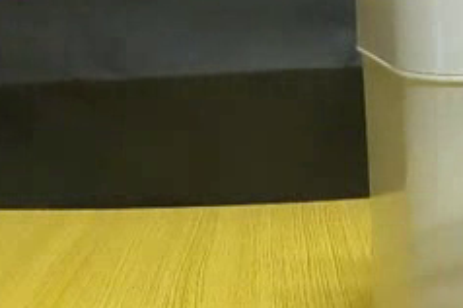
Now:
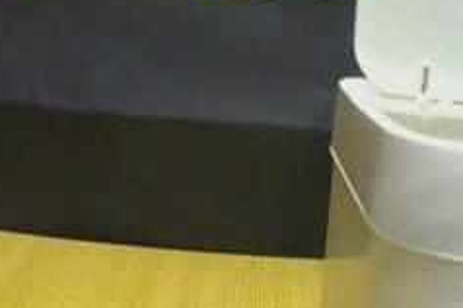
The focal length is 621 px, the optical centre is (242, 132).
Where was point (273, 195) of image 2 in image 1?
[314, 137]
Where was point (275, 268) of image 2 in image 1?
[326, 208]
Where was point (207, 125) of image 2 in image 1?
[244, 80]
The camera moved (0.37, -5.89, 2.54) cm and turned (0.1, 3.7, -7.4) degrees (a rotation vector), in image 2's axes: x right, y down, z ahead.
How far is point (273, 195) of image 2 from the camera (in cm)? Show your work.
In image 1: (314, 137)
Lens distortion: too large to triangulate
Estimated depth ≈ 67.5 cm
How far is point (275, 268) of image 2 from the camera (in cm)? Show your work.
In image 1: (326, 208)
Lens distortion: too large to triangulate
Estimated depth ≈ 65.2 cm
